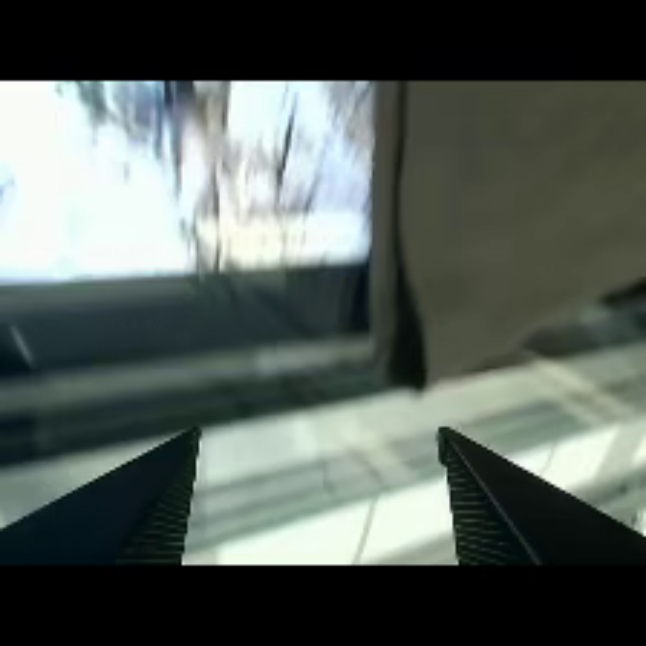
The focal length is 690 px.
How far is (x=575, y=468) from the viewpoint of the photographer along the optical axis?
40.6cm

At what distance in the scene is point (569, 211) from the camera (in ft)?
0.982

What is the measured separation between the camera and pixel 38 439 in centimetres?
22.2

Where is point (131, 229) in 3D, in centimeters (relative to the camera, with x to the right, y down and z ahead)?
(-5.1, -3.1, 20.7)

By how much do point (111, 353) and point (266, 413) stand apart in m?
0.070

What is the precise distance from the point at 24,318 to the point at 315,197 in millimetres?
100

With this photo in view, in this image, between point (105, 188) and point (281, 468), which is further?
point (281, 468)

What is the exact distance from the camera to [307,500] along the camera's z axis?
11.85 inches

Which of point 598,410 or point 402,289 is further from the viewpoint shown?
point 598,410

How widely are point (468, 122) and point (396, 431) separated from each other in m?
0.136

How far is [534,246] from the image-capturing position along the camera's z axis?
299mm

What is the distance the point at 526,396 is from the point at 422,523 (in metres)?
0.084

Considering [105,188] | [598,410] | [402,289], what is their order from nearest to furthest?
1. [105,188]
2. [402,289]
3. [598,410]

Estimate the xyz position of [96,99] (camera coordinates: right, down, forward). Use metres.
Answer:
(-0.055, -0.063, 0.186)

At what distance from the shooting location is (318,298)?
0.255m

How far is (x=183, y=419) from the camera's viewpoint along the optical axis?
24.8 cm

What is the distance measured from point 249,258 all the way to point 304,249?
21 millimetres

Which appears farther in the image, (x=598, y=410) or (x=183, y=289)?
(x=598, y=410)

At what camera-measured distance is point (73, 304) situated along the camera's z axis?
0.208m

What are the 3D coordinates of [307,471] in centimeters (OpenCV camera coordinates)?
(0.3, 5.8, 29.2)

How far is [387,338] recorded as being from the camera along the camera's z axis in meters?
0.282

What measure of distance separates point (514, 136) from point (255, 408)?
0.467 ft

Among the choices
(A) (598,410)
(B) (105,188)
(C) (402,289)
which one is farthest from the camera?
(A) (598,410)
